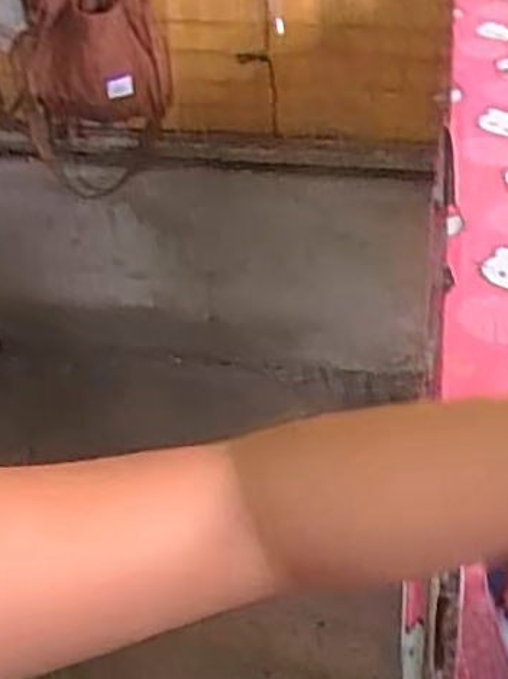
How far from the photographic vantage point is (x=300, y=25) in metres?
1.77

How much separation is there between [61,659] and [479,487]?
167mm

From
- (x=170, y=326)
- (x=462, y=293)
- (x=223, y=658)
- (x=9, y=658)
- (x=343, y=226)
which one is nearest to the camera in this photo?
(x=9, y=658)

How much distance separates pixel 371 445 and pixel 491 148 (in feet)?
2.42

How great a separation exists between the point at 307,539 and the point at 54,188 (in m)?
1.67

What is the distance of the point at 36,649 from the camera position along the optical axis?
11.56 inches

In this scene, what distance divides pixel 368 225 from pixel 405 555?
1455 millimetres

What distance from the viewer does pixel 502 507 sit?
1.069ft

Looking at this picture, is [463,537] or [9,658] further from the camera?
[463,537]

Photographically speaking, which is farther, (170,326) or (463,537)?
(170,326)

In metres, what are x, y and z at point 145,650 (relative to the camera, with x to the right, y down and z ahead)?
(-0.180, 0.515, 1.403)

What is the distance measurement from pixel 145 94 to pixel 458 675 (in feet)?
4.98

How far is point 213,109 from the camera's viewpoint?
70.60 inches

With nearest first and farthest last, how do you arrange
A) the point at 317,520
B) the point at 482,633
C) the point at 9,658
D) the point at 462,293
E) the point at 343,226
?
1. the point at 9,658
2. the point at 317,520
3. the point at 482,633
4. the point at 462,293
5. the point at 343,226

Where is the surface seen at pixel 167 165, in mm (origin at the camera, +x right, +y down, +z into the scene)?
(-180, -356, 1874)

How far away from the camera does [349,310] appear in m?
1.92

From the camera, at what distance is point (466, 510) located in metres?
0.33

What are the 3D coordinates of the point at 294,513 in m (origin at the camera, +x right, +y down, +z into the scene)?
(0.016, 0.068, 0.334)

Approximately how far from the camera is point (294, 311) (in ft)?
6.45

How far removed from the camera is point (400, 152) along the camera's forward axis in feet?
5.86

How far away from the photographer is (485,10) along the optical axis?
138.2cm

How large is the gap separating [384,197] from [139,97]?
0.53 m
